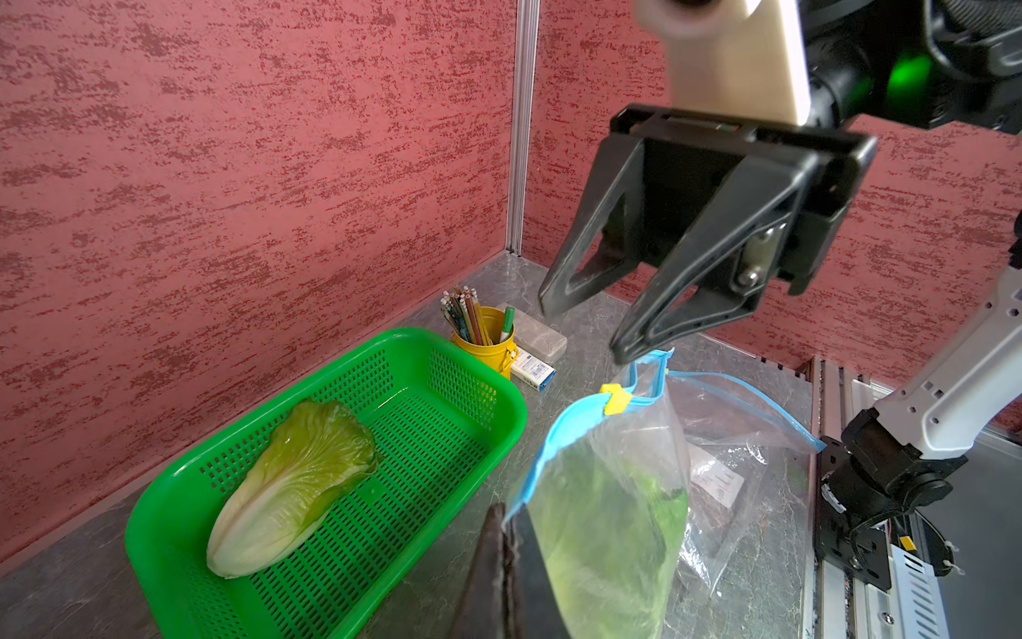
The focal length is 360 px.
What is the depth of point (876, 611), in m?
0.40
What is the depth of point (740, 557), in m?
0.43
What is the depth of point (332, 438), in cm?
41.4
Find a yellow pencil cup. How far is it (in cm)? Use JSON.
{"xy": [498, 355], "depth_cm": 53.6}
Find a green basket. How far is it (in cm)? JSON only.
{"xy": [442, 411], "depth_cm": 56.5}
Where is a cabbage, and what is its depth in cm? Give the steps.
Location: (317, 458)
Edge pixels: (255, 464), (317, 527)
Apparent span = sqrt((317 - 255)**2 + (527 - 464)**2) = 88 px
Real span ~ 9.3 cm
Distance = focal length * real span / apparent span = 360 * 9.3 / 88 = 38.0 cm
